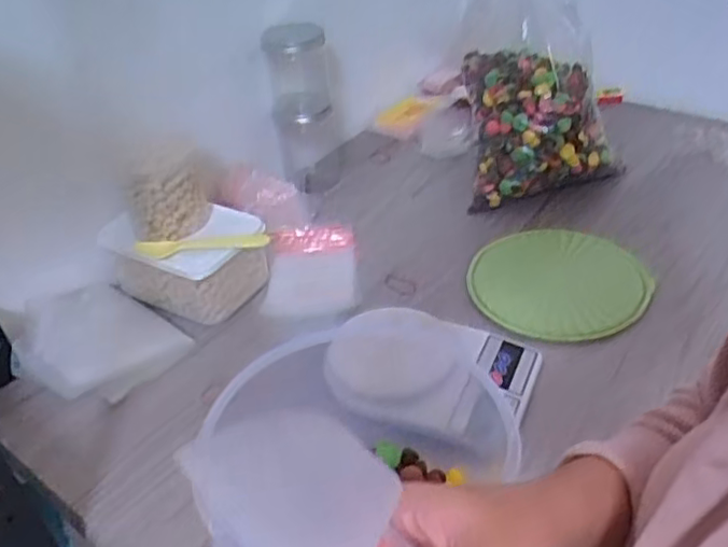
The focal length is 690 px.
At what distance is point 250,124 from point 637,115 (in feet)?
2.137

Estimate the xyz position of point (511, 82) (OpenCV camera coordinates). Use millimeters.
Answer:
(203, -264, 949)

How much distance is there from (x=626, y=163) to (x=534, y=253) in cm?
29.8

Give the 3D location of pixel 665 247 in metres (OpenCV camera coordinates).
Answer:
(0.401, -0.035, 0.917)

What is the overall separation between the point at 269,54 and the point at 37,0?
375 mm

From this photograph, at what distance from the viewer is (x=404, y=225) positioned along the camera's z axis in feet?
3.287

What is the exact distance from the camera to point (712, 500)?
258 mm

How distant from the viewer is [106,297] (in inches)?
34.80

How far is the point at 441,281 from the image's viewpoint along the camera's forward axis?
0.895 meters

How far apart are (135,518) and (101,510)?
36 mm

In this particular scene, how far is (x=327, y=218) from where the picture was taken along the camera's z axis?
1.003 m

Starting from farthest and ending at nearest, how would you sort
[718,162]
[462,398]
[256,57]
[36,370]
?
1. [718,162]
2. [256,57]
3. [36,370]
4. [462,398]

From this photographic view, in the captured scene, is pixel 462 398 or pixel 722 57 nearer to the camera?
pixel 462 398

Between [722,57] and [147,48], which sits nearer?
[147,48]

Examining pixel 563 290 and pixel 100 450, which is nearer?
pixel 100 450

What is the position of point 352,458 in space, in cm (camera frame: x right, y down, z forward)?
(-0.4, 6.8, 25.2)

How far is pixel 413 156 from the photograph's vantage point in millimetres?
1137

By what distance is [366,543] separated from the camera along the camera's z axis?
24.9 cm

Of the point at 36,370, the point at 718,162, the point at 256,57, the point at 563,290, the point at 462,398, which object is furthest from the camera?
the point at 718,162

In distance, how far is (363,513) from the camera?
0.250m

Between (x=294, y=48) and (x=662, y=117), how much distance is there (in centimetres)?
62.9

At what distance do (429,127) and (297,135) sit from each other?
230 millimetres

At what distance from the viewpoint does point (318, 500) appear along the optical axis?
0.247 metres
